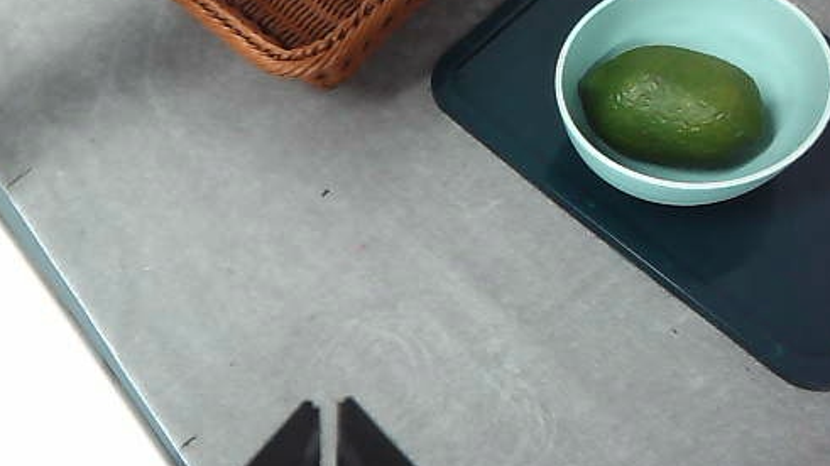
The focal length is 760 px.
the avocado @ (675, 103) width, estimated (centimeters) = 6
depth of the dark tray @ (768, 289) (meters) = 0.36
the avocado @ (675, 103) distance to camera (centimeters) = 36
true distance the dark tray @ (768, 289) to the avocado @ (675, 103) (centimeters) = 10
